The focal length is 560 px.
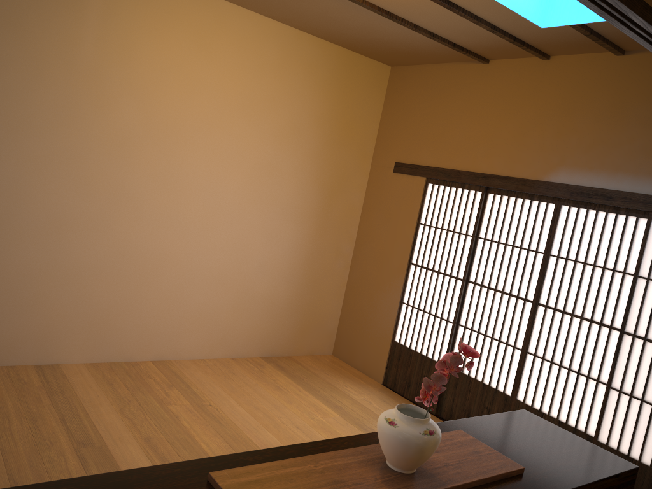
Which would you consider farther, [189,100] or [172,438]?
[189,100]

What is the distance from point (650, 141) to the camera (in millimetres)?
3700

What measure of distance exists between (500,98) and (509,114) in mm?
174

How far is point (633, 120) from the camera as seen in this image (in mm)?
3800

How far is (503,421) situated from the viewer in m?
2.26

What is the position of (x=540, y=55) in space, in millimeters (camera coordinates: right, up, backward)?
(1629, 1308, -4279)

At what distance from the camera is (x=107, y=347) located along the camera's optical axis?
4551 millimetres

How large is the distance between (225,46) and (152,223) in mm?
1580

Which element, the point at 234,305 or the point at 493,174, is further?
the point at 234,305

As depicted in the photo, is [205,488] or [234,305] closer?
[205,488]

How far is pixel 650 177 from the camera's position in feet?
12.1

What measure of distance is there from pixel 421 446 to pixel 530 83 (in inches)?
143

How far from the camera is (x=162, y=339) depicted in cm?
482

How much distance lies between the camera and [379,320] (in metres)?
5.50

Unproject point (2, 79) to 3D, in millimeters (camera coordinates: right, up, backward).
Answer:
(-2172, 997, -3794)

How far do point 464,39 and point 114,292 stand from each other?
3392mm

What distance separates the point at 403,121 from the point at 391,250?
1272 mm

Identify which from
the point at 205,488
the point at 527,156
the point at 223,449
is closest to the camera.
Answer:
the point at 205,488

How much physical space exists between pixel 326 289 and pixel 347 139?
5.02ft

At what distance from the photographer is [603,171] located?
3.92 m

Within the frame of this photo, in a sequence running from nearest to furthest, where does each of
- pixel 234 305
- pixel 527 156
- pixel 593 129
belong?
1. pixel 593 129
2. pixel 527 156
3. pixel 234 305

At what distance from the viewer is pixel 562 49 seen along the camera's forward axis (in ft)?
13.6

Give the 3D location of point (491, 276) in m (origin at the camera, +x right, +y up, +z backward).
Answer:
(1.35, -0.39, -4.60)
